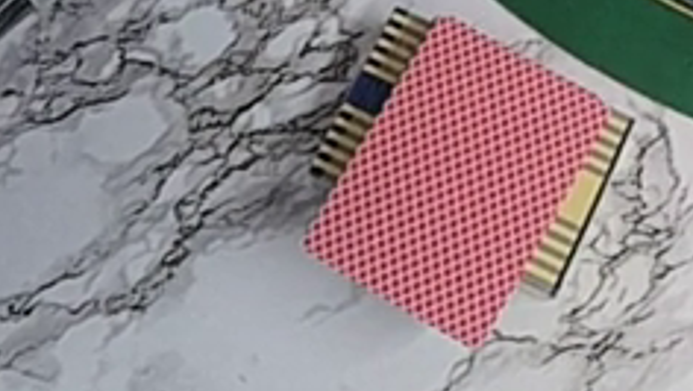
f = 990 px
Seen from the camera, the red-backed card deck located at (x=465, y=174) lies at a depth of 0.304 meters.
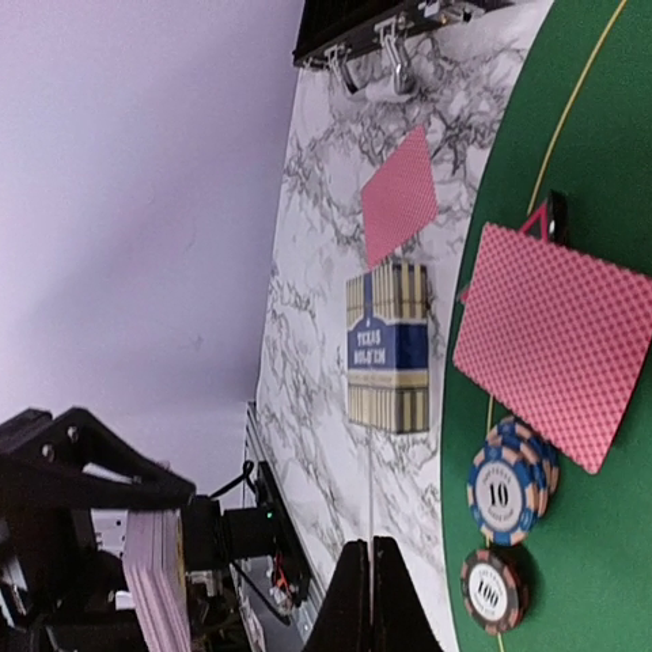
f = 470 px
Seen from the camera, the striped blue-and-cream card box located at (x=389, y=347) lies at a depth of 0.246 meters.
